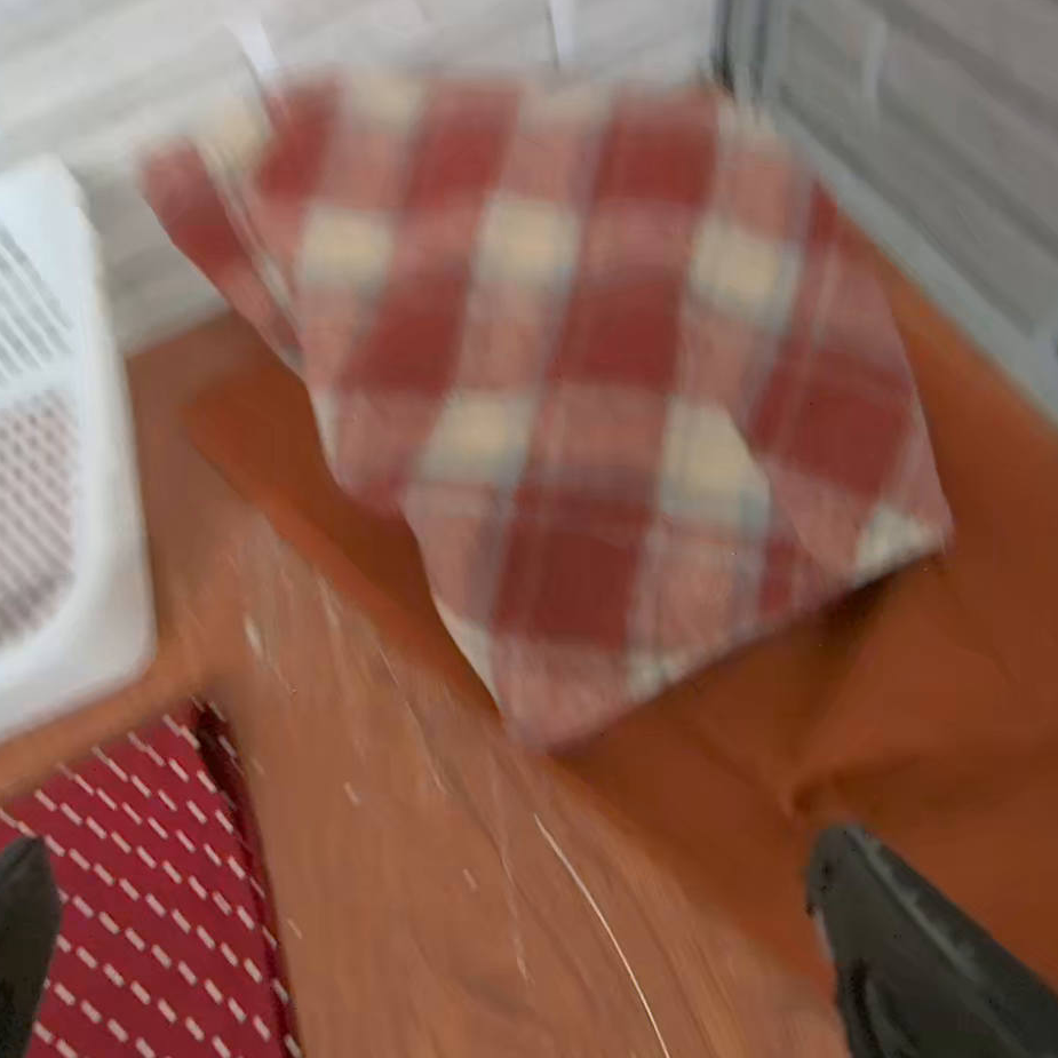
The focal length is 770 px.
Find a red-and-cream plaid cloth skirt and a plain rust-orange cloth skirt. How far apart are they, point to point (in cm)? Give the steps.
Red-and-cream plaid cloth skirt: pixel (569, 363), depth ≈ 32.2 cm
Plain rust-orange cloth skirt: pixel (988, 708), depth ≈ 26.5 cm
Gap in the image plane ≈ 18.0 cm
Depth gap = 32.2 − 26.5 = 5.7 cm
Straight-line distance = √(gap in the image plane² + depth gap²) = √(18.0² + 5.7²) = 18.9 cm
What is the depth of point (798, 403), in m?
0.309
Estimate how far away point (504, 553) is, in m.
0.288
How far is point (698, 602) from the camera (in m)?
0.280
